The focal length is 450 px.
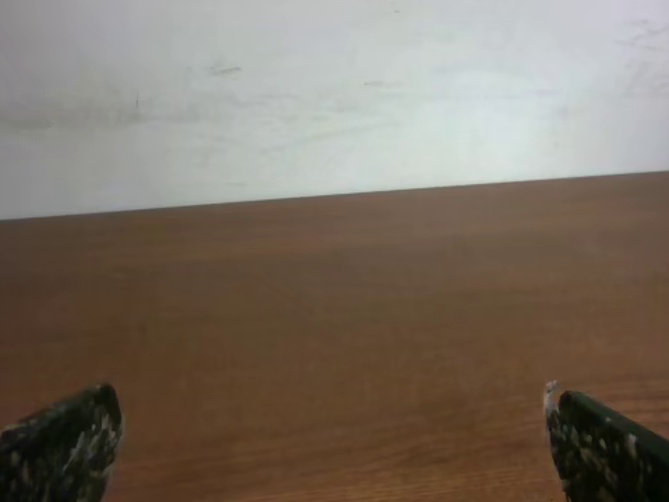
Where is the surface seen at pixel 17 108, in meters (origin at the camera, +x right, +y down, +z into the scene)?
(-0.378, -0.170, 0.544)

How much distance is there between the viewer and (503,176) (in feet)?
2.129

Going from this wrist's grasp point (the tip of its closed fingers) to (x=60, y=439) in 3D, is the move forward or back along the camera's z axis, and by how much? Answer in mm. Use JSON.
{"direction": "back", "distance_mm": 21}

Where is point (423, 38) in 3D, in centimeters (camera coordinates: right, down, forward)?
(10.8, -26.0, 54.9)

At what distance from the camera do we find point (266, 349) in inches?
14.42

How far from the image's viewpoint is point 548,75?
0.585 metres

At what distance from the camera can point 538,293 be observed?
0.417m

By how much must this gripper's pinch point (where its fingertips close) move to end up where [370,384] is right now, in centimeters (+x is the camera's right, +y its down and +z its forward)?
(2.5, 6.3, 23.4)

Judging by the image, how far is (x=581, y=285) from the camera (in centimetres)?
42.5

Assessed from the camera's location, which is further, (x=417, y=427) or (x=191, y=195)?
(x=191, y=195)

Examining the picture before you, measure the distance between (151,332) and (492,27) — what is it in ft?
1.700

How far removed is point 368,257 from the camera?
48.6cm

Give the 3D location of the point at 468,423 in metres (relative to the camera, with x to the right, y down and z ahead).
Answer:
(0.089, 0.114, 0.295)

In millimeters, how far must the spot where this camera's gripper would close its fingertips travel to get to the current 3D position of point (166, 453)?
238

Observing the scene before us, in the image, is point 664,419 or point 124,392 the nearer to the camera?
point 664,419

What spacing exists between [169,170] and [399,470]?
0.479m

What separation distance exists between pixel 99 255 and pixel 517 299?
1.460 ft

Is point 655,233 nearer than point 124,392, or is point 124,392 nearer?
point 124,392

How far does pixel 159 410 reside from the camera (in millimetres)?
316

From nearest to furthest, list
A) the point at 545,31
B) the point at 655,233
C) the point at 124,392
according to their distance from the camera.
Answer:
1. the point at 124,392
2. the point at 655,233
3. the point at 545,31

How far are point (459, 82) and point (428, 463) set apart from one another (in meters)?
0.474

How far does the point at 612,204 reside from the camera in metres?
0.576

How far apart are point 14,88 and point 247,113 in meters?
0.268

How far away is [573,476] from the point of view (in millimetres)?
88

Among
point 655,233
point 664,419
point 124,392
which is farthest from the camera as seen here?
point 655,233

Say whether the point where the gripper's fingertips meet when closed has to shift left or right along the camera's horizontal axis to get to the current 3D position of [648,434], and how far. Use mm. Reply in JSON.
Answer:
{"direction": "right", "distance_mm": 50}
